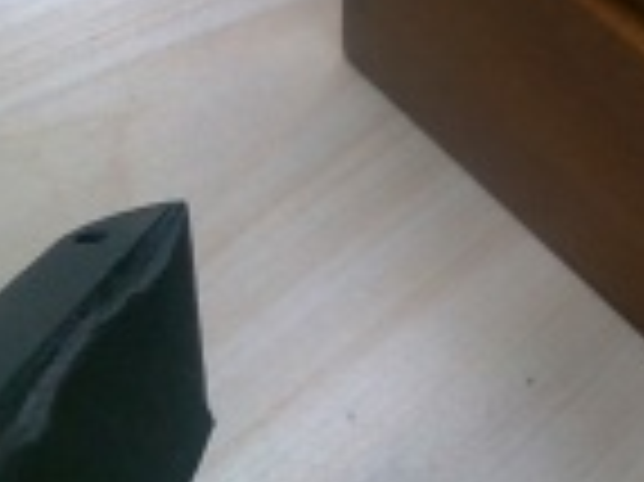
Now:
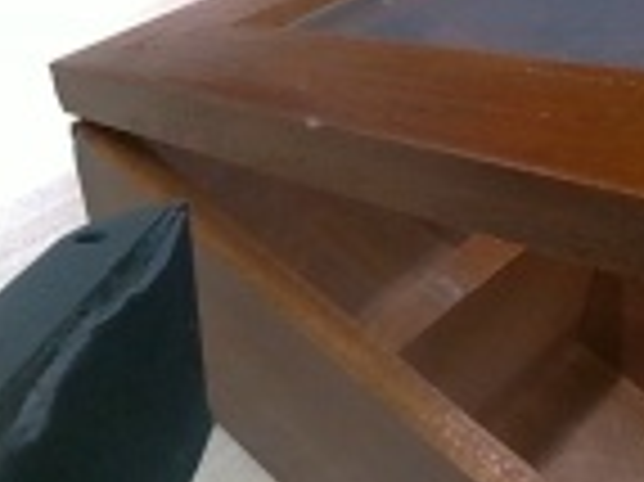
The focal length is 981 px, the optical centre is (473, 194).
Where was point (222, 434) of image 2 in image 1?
[453, 169]
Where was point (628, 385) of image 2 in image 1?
out of view
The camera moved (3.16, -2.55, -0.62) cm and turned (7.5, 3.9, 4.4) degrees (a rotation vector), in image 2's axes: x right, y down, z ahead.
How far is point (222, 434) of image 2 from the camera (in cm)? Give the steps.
Match in image 1: (453, 169)
Lens distortion: small
Without the rotation = (453, 169) rotated by (-7.5, -3.9, -4.4) degrees = (389, 302)
Disparity in x = 389 - 222 = 167 px
Pixels from centre = 389 - 473 = -84 px
Depth = (focal length * move right - pixels from centre * move ahead) / disparity = (981 * 3.16 - (-84) * (-0.62)) / 167 = (3099.96 - 52.08) / 167 = 3047.88 / 167 = 18.3 cm
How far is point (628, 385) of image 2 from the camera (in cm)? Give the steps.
Match in image 1: out of view, so can't triangulate
Depth ~ 19.8 cm
